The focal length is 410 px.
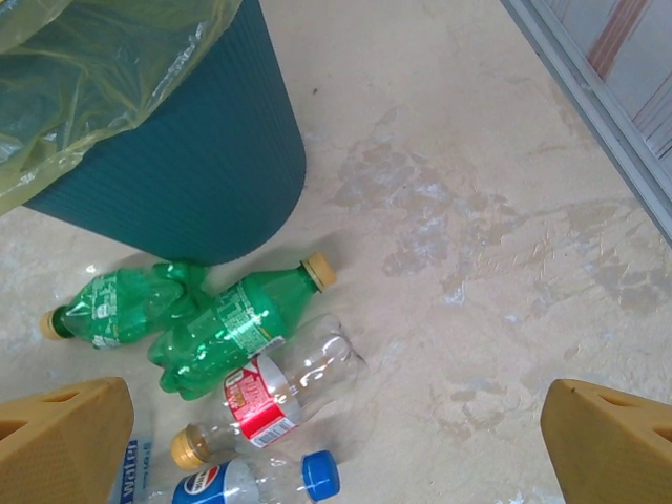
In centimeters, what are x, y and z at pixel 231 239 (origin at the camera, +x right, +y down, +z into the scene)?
(-8.8, -0.8, 35.5)

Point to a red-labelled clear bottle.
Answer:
(278, 389)

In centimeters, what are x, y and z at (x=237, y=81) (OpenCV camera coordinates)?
(-5.4, -9.5, 23.3)

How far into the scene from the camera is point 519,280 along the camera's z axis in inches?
13.52

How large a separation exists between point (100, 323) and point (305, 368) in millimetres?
194

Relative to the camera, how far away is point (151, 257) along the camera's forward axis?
0.413 m

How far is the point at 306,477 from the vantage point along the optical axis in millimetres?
286

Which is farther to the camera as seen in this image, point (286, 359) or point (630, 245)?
point (630, 245)

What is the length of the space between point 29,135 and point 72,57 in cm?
4.1

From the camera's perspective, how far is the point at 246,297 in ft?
1.040

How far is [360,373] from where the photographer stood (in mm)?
310

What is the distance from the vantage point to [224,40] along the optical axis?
0.671 feet

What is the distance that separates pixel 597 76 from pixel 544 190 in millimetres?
170

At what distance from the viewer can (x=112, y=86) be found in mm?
165

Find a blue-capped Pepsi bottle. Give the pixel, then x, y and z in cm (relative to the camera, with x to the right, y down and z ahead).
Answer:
(252,483), at (-5.8, 16.7, 29.2)

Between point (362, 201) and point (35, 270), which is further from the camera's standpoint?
point (35, 270)

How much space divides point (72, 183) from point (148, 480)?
264 mm

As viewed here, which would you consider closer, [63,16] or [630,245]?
[63,16]

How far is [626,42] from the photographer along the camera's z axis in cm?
38.7

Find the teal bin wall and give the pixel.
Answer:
[179,158]
